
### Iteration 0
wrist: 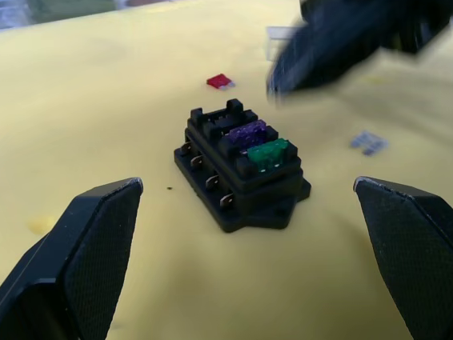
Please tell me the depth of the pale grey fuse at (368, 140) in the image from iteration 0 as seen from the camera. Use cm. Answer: 21.5
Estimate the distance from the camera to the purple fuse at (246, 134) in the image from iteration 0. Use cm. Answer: 15.7

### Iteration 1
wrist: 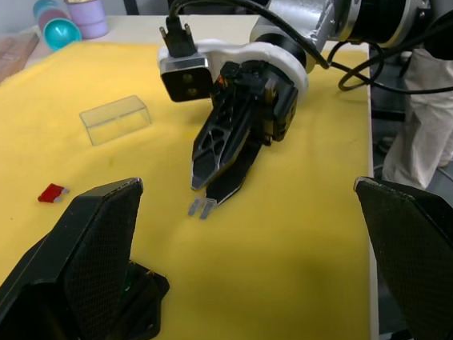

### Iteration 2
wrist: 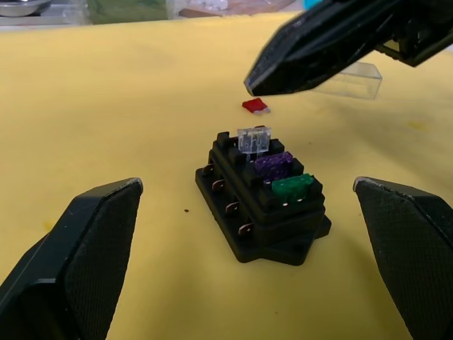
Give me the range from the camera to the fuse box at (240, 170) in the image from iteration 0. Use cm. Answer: 14.8

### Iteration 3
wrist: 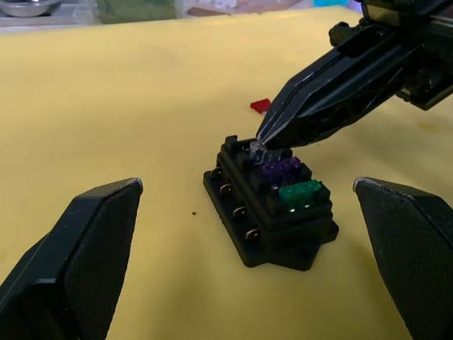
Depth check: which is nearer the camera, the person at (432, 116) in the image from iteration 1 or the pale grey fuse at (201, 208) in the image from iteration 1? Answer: pale grey fuse
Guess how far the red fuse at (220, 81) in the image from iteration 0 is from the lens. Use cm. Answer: 27.1

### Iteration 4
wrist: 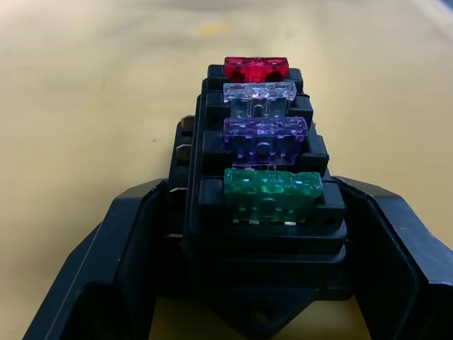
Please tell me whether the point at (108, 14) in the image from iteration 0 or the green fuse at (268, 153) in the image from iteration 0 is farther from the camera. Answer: point at (108, 14) in the image from iteration 0
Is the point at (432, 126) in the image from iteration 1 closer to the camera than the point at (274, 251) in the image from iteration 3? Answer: No.
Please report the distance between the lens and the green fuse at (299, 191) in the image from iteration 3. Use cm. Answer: 14.3
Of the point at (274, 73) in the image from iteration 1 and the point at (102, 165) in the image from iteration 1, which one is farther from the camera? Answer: point at (102, 165) in the image from iteration 1
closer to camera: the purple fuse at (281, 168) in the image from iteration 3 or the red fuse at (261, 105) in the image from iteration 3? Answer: purple fuse
